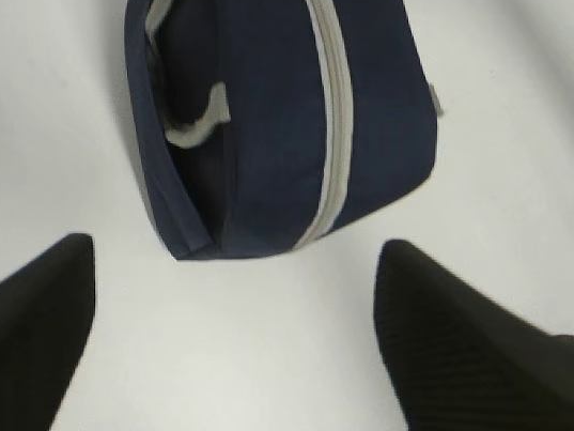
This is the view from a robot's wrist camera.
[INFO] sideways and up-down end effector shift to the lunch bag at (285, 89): Right 24 mm / up 11 mm
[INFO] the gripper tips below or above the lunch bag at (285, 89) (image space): Below
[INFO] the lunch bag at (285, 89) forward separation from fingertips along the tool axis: 155 mm
